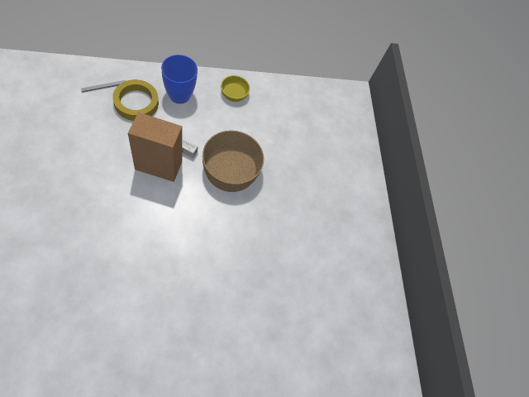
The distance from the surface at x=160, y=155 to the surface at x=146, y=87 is 25.4 cm.
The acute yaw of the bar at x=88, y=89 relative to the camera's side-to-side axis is 22°.
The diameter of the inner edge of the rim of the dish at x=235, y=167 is 13.4 cm.
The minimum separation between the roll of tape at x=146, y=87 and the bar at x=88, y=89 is 1.0 cm.
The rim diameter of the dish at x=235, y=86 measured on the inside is 6.9 cm.
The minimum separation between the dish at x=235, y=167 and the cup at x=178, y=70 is 13.1 cm.
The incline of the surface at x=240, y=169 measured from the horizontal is 0°.
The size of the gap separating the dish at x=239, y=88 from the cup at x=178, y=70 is 6.8 cm.
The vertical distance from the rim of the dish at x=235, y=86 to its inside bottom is 2.1 cm.
